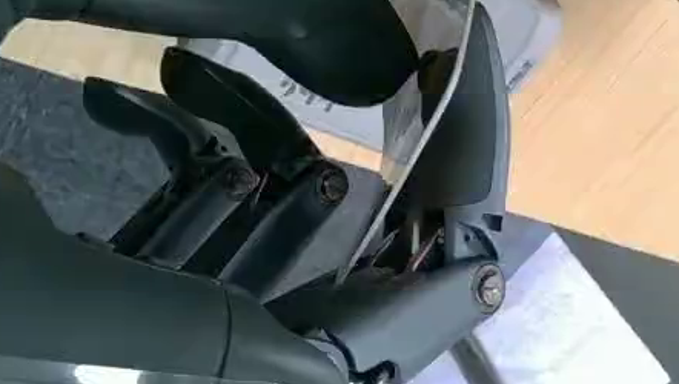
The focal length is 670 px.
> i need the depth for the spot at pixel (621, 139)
Around 35.0 cm
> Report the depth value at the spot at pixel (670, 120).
Around 35.6 cm
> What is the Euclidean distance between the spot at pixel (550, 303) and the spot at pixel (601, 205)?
Around 176.2 cm
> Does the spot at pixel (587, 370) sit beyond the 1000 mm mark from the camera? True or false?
True
